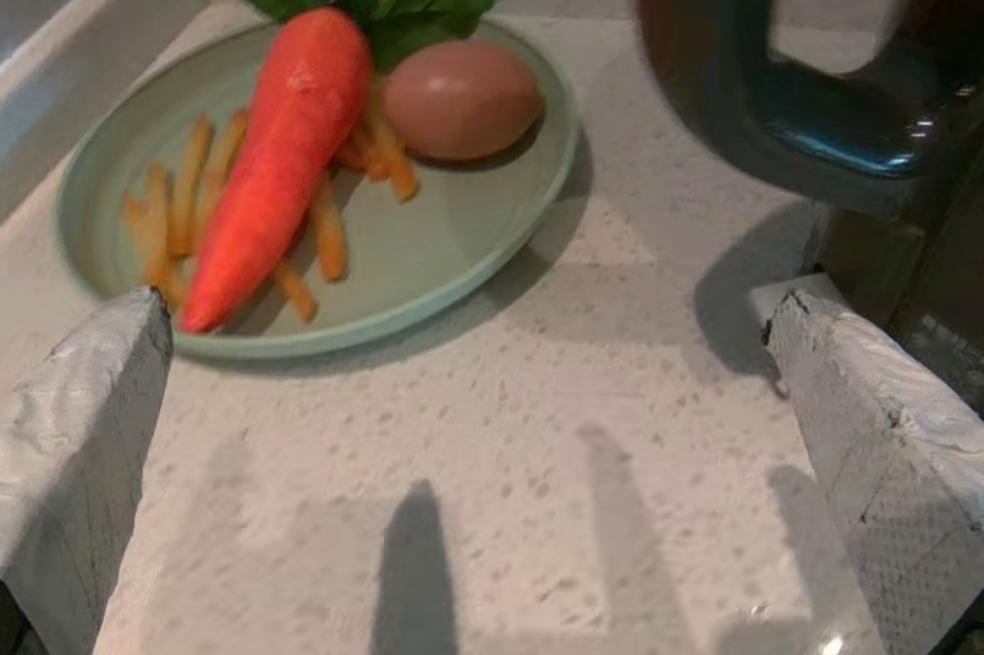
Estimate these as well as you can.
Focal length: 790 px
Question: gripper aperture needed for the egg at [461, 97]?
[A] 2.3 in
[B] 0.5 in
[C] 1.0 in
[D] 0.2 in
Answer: [A] 2.3 in

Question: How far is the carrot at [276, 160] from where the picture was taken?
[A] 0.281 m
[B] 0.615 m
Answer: [A] 0.281 m

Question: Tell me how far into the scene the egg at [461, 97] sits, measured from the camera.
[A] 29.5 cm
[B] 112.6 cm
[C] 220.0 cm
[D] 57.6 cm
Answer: [A] 29.5 cm

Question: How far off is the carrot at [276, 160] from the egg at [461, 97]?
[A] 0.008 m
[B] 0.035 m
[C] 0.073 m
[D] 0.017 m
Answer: [C] 0.073 m

